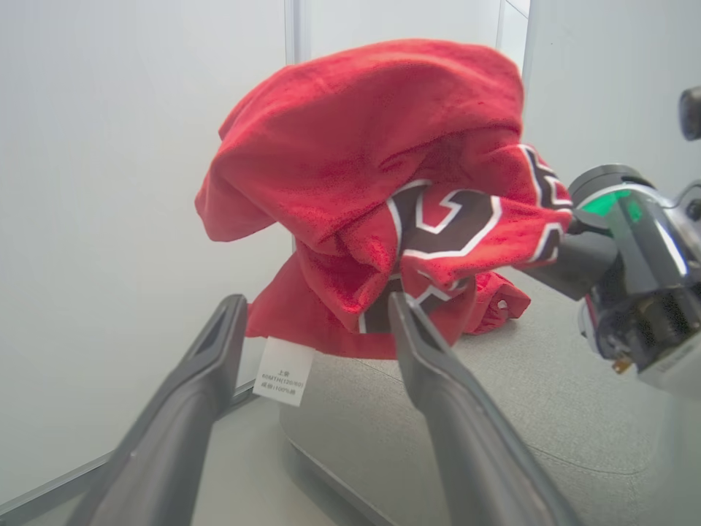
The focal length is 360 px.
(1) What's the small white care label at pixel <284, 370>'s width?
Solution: 2.3 cm
